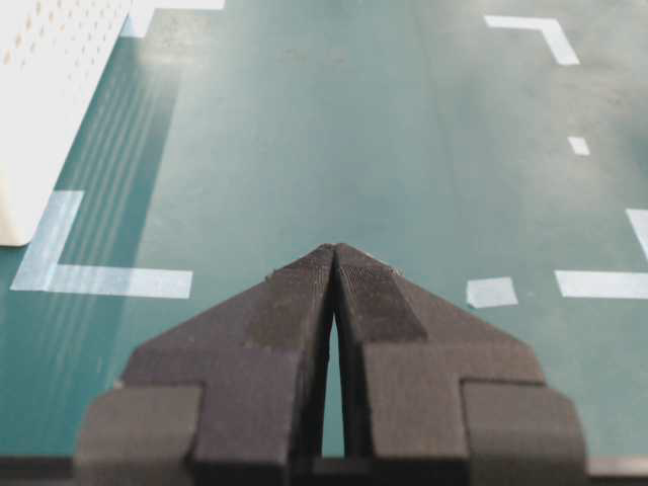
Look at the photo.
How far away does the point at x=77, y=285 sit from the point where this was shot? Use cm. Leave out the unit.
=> 32.2
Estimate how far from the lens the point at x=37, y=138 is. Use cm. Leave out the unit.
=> 32.9
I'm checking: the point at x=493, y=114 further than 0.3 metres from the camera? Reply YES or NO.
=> YES
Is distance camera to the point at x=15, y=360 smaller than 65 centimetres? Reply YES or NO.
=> YES
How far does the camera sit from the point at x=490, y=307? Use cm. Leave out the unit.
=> 33.0
